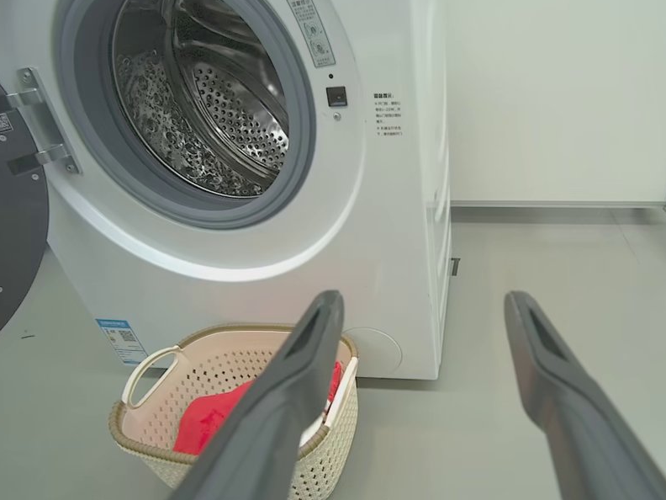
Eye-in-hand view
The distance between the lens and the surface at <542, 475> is 47.0 cm.
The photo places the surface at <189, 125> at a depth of 84.2 cm.
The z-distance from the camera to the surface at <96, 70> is 55.3 cm.
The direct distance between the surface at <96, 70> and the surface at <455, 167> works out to 76.2 cm.
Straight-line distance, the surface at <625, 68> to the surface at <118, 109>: 94.6 cm.
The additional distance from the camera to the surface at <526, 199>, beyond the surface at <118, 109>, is 41.5 cm.
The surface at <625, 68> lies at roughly 79.8 cm from the camera.
